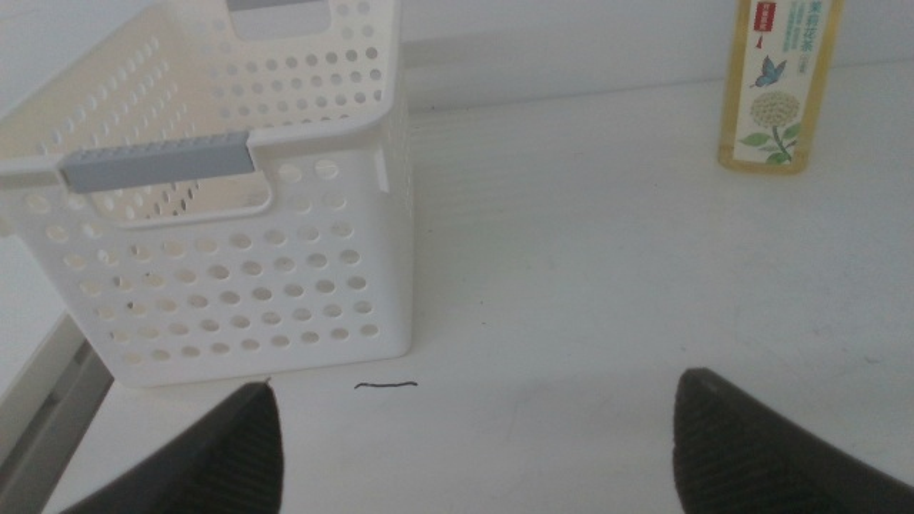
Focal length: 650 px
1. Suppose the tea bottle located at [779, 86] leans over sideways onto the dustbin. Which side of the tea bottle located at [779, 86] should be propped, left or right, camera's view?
left
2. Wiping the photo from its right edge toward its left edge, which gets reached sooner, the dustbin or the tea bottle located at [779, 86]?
the tea bottle
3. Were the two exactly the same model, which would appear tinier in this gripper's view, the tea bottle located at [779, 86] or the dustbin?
the tea bottle
